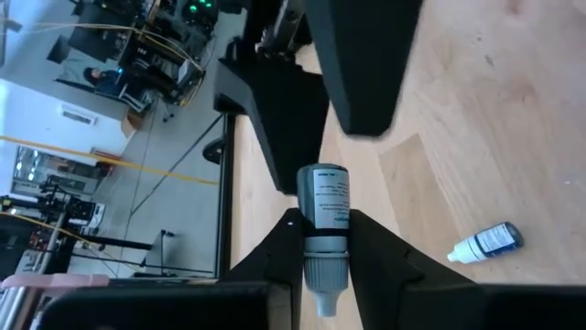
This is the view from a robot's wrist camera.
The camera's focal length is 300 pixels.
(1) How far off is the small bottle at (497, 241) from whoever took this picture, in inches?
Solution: 7.8 inches
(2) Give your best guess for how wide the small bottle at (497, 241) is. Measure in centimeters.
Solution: 1.7 centimeters
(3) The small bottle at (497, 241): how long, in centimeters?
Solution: 5.0 centimeters
